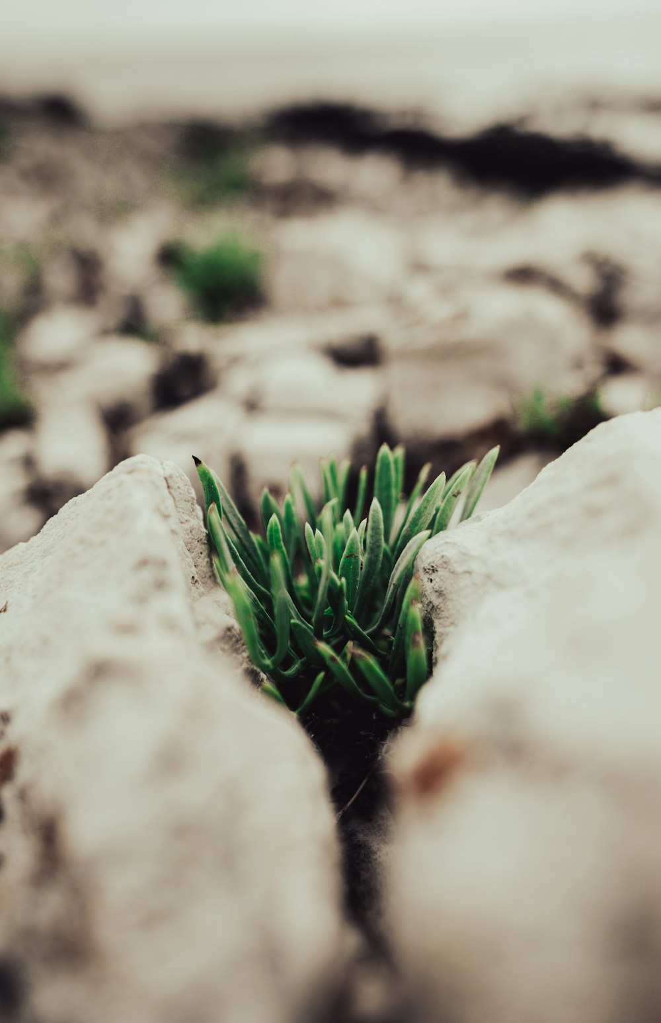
[INFO] camera range to the small green sprout at (x=338, y=581): 16.9 centimeters
[INFO] estimated width of the green leaf at (x=240, y=533): 0.4 centimeters
[INFO] the small green sprout at (x=338, y=581) est. width: 7.5 centimeters
